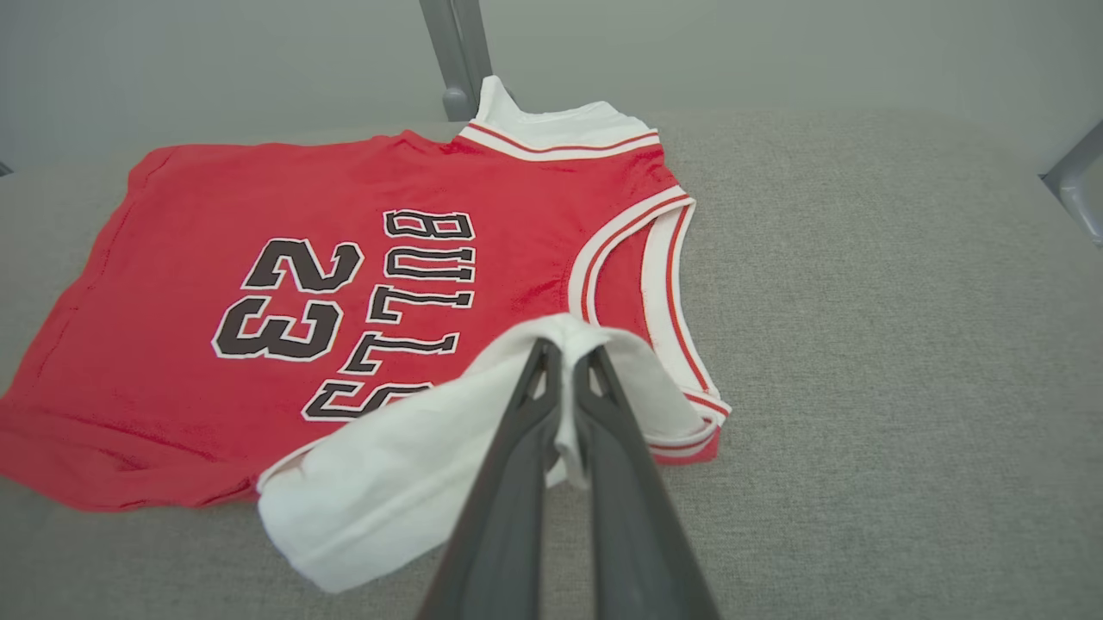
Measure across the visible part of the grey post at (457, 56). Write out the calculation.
Real span ≈ 7.4 cm
Edge pixels: (438, 61), (487, 50)
Apparent span = √((487 - 438)² + (61 - 50)²) = 50 px
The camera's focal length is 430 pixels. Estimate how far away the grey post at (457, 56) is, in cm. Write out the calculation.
Depth = focal length · real span / apparent span = 430 · 7.4 / 50 = 63.6 cm
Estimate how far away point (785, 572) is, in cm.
18.2
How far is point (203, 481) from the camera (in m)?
0.20
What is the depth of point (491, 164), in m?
0.32
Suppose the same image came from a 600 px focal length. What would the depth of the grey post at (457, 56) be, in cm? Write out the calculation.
Depth = focal length · real span / apparent span = 600 · 7.4 / 50 = 88.8 cm
